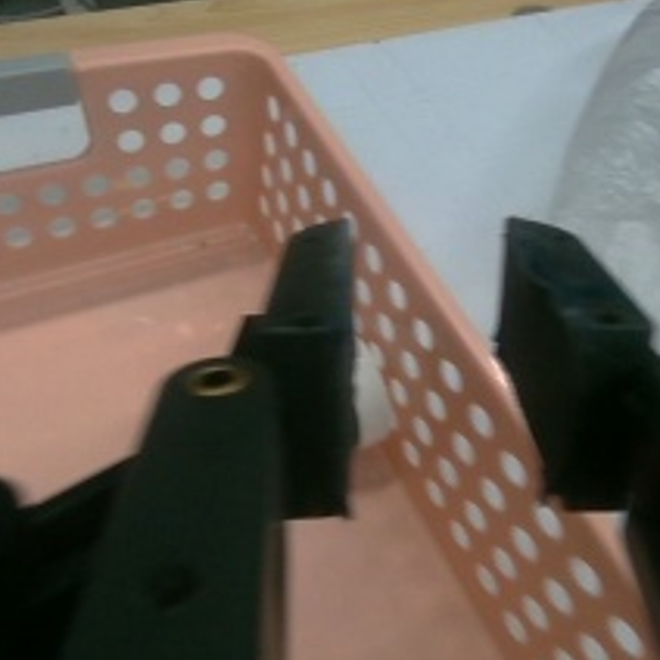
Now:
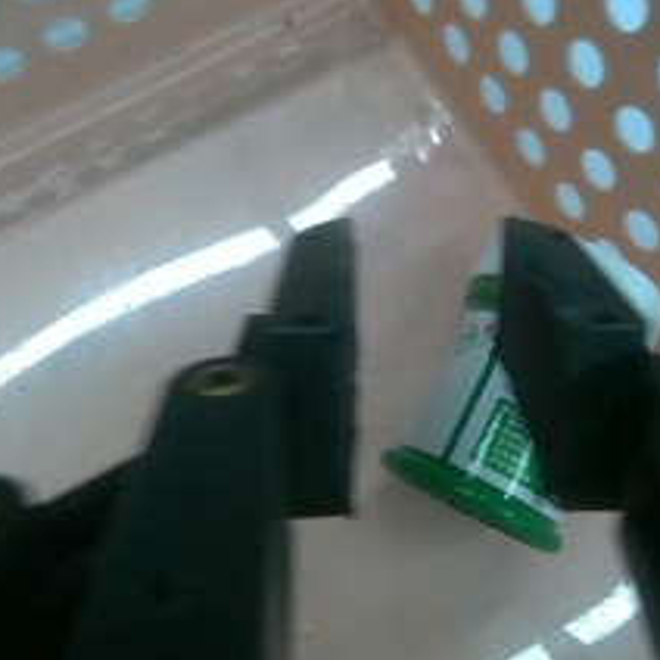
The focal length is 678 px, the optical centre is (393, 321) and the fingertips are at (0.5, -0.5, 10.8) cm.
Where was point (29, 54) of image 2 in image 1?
[34, 236]
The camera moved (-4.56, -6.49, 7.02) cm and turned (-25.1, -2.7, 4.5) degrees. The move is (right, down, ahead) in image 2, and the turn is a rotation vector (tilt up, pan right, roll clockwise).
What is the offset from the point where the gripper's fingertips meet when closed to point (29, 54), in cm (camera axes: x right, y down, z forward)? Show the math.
Match in image 1: (34, 236)
Lens distortion: small
With the camera's turn undone = (34, 236) rotated by (25.1, 2.7, -4.5) degrees = (3, -65)
Parallax in y = -65 - 54 = -119 px
Pixels from centre = -65 - 321 = -386 px
Depth = (focal length * move down - pixels from centre * move ahead) / parallax = (678 * (-6.49) - (-386) * 7.02) / (-119) = (-4400.22 - (-2709.72)) / (-119) = -1690.5 / (-119) = 14.2 cm
Right of the camera = (x - centre x) * depth / focal length = (29 - 393) * 14.2 / 678 = -7.6 cm
Down from the camera = (y - centre y) * depth / focal length = (54 - 321) * 14.2 / 678 = -5.6 cm
Offset = (right, down, depth) - fingertips = (-7.6, -5.6, 14.2) - (0.5, -0.5, 10.8) = (-8.1, -5.1, 3.4) cm
Is that point where the fingertips would close? no
